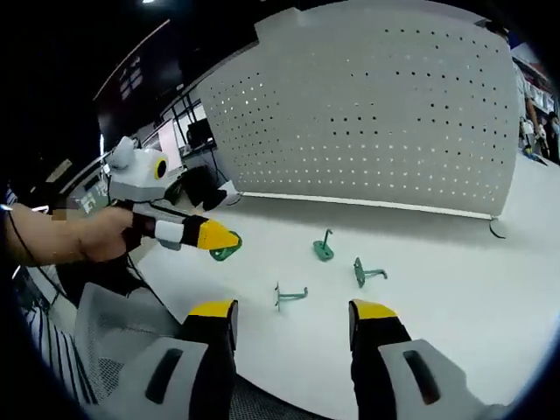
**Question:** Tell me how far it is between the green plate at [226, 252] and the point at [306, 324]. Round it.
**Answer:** 13 centimetres.

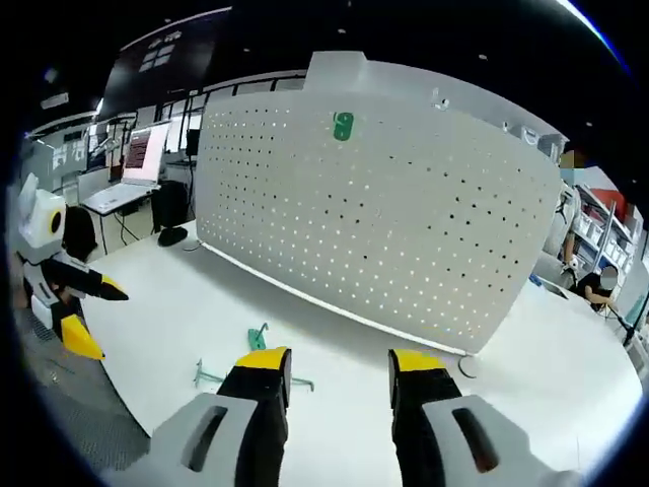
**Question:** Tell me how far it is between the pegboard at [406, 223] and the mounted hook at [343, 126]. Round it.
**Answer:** 17 centimetres.

